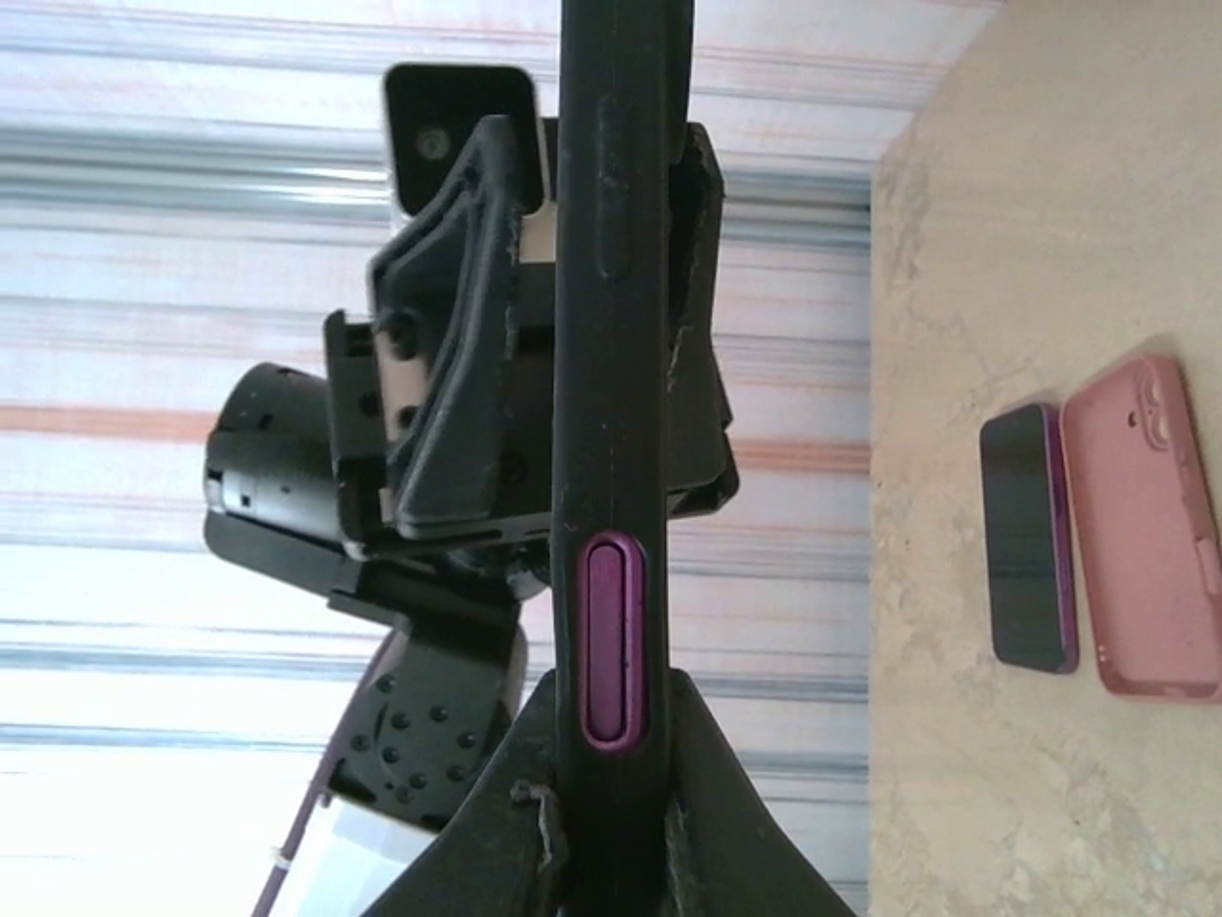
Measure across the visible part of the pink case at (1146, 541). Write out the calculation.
Actual size ~ 15.1 cm
Edge pixels: (1118, 368), (1173, 698)
Size in the image = sqrt((1173 - 1118)**2 + (698 - 368)**2) = 335 px
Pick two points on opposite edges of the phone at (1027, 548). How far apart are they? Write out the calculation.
Actual size ~ 14.6 cm
Edge pixels: (1017, 408), (1037, 669)
Size in the image = sqrt((1037 - 1017)**2 + (669 - 408)**2) = 262 px
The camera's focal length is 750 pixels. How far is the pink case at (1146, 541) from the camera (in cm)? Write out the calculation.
Distance from the camera = focal length * actual size / size in the image = 750 * 15.1 / 335 = 33.8 cm
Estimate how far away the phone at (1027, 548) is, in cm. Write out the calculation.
Distance from the camera = focal length * actual size / size in the image = 750 * 14.6 / 262 = 41.8 cm
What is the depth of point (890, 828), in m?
0.604
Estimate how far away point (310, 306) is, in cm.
74.9
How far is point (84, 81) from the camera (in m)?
0.626
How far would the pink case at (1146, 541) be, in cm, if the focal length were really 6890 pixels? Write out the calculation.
Distance from the camera = focal length * actual size / size in the image = 6890 * 15.1 / 335 = 310.6 cm
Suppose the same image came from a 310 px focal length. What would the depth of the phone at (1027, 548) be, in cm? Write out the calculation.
Distance from the camera = focal length * actual size / size in the image = 310 * 14.6 / 262 = 17.3 cm
